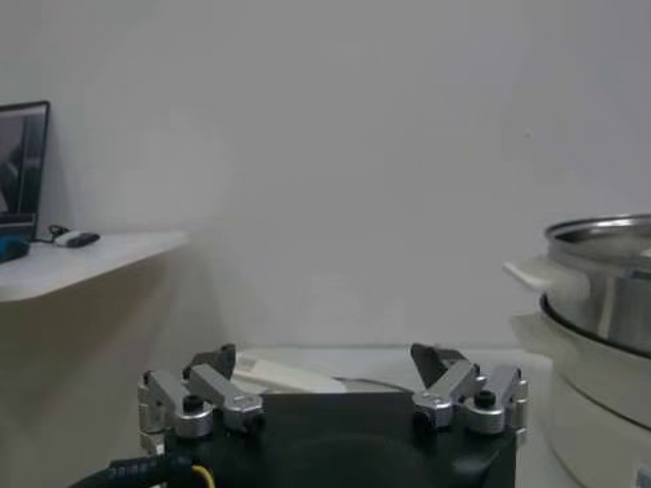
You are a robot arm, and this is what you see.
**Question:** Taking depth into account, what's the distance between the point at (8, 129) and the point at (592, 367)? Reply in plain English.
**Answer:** About 89.3 centimeters, straight-line.

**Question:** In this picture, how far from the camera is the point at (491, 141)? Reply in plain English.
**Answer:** Close to 66.0 centimeters.

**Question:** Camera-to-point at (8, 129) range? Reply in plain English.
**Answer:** The camera is 72.6 centimeters from the point at (8, 129).

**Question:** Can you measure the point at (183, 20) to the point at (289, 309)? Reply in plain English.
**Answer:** 49.3 centimeters or so.

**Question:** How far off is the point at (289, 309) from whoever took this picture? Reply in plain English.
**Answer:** Its depth is about 73.8 centimeters.

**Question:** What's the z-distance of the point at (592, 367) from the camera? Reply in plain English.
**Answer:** Estimated at 35.4 centimeters.

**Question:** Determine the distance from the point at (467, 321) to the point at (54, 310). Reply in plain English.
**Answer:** roughly 73.5 centimeters

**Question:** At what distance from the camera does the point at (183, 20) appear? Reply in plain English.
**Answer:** It's about 68.6 centimeters away.

